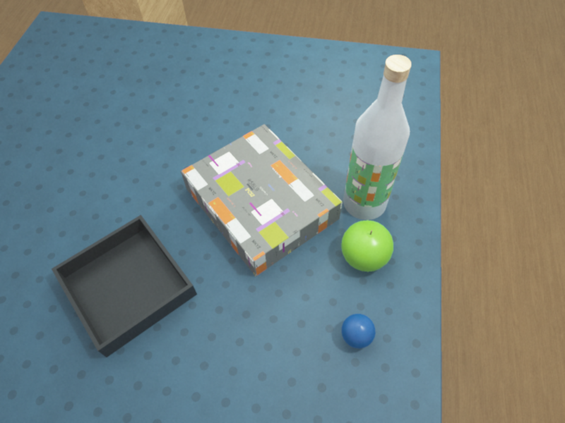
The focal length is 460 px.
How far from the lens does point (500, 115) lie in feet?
7.094

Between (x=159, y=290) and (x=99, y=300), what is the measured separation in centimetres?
9.3

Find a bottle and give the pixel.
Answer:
(378,145)

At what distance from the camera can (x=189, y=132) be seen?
2.942 ft

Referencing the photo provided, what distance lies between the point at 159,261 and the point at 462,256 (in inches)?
53.89

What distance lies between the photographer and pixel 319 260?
74.2 cm

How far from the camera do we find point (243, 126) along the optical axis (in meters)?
0.902

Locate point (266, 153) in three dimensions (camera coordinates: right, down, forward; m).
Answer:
(-0.028, -0.101, 0.794)

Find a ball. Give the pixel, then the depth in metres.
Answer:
(358, 330), 0.631 metres

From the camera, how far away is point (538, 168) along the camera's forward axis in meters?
1.991

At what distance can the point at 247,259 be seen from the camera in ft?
2.320

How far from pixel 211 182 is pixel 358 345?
35.0cm

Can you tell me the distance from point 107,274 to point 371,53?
0.713 meters

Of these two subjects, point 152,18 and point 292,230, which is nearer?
point 292,230

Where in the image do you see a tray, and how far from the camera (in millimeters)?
[123, 285], 722 millimeters

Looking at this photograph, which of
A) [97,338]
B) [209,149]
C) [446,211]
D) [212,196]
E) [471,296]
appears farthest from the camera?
[446,211]

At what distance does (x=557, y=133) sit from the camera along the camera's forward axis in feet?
6.873

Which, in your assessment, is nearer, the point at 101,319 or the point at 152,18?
the point at 101,319

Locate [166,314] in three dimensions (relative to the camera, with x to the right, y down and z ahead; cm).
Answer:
(-17.6, 15.6, 69.2)

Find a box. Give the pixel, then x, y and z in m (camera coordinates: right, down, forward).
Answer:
(261, 197), at (-0.034, -0.022, 0.744)

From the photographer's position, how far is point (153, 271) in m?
0.734
